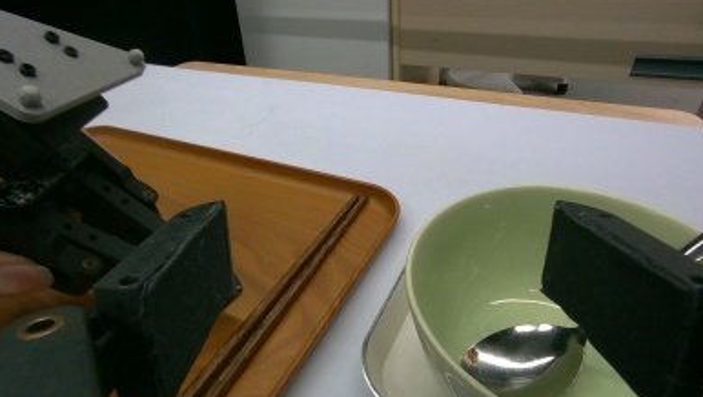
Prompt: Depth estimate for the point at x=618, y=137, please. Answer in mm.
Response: Approximately 353 mm

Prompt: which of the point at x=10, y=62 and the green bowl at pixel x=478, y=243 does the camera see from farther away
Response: The green bowl at pixel x=478, y=243

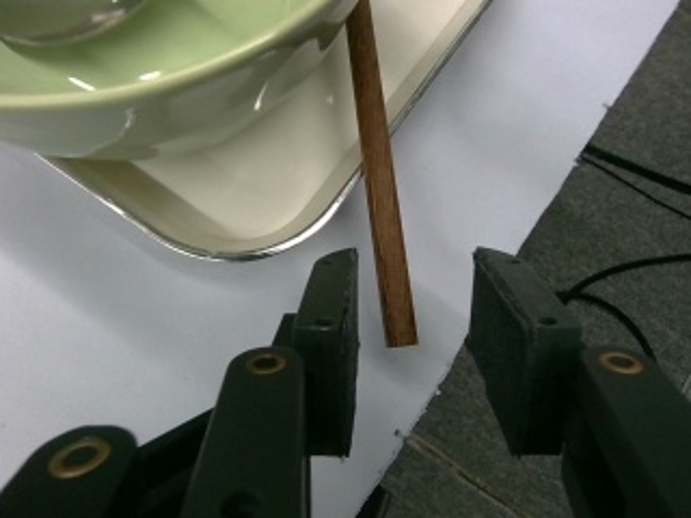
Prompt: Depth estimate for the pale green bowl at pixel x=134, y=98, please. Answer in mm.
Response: Approximately 66 mm

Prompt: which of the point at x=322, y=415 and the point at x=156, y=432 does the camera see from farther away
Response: The point at x=156, y=432

